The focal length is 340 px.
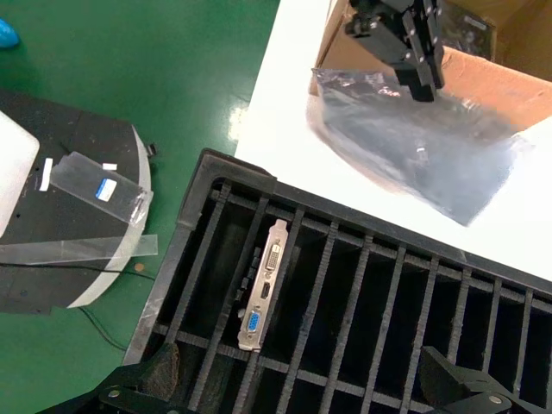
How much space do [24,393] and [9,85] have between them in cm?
94.2

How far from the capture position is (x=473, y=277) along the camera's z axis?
352 mm

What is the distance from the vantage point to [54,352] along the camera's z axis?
0.97 meters

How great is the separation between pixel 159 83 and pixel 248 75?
31.3 cm

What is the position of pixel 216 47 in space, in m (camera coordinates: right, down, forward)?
(-0.222, -0.592, 1.225)

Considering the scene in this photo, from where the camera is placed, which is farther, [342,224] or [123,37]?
[123,37]

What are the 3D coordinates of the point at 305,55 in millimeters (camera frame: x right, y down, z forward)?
(45, -245, 537)

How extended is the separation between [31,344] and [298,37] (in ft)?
3.57

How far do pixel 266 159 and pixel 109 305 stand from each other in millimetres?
813

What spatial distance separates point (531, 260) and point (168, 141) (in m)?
1.02

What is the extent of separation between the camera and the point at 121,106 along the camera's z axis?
3.687 ft

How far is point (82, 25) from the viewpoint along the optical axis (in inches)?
45.39

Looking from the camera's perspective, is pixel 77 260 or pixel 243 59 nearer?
pixel 77 260

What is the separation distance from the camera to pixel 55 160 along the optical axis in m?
0.84

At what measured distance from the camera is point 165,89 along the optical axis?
3.810ft

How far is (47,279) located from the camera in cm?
80.5

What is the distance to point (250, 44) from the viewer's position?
125.3 cm

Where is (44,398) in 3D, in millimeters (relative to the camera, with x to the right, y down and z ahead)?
(-664, 537, 951)

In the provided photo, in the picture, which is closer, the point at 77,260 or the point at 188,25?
the point at 77,260

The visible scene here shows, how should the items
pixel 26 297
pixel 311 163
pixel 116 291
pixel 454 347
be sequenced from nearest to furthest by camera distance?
pixel 454 347, pixel 311 163, pixel 26 297, pixel 116 291

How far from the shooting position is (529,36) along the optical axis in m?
0.53

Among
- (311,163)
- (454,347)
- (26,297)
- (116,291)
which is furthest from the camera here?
(116,291)

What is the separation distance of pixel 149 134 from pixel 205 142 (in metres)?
0.19
